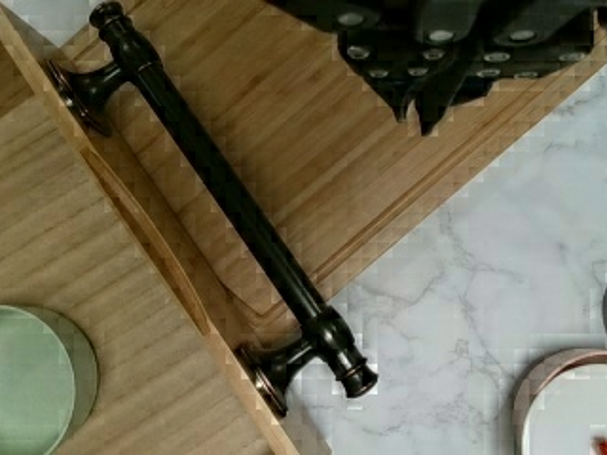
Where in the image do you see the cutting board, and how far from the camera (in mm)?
(319, 143), 454 mm

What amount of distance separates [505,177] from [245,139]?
0.670 feet

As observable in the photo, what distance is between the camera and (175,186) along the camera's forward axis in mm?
454

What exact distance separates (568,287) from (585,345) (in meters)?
0.045

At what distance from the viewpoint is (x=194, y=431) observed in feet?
1.417

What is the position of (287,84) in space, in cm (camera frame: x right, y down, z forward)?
(-1.3, -11.2, 45.8)

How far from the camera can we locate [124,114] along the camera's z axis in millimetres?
458

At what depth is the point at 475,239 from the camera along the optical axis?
0.454m

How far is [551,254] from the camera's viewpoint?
44.8cm

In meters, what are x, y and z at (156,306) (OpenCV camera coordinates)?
(-0.110, 0.059, 0.439)

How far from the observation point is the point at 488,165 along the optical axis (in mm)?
456

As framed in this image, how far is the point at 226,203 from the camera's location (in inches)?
15.06

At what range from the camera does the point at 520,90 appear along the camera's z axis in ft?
1.475

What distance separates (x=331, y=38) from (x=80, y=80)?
0.189 m

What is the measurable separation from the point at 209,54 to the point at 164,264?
18.7cm

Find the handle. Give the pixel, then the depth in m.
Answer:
(224, 194), 0.383 m
